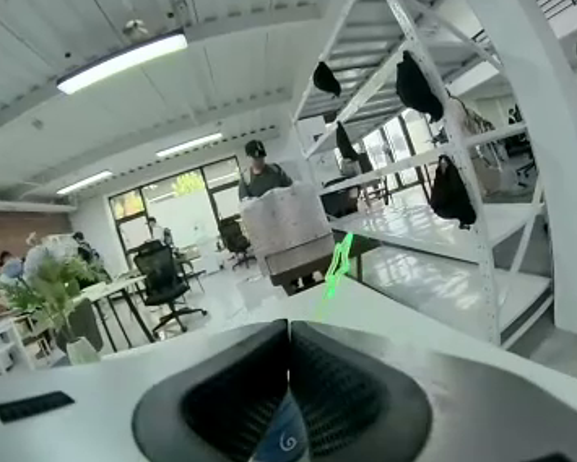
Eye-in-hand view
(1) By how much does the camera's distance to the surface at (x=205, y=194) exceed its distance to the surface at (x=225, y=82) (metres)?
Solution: Looks like 1.51 meters.
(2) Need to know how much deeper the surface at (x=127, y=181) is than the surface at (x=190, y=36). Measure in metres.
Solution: 2.62 meters behind.
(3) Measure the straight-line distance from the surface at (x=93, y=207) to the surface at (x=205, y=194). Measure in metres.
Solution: Approximately 2.72 meters.
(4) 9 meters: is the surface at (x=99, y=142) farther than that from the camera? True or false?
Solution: False.
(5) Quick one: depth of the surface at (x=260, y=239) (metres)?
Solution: Looks like 2.29 meters.
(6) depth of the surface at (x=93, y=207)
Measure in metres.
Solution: The camera is 4.77 meters from the surface at (x=93, y=207).
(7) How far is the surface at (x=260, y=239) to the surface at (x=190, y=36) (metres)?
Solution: 2.34 meters or so.
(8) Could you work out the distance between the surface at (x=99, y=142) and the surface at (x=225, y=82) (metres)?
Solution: The distance is about 2.74 meters.
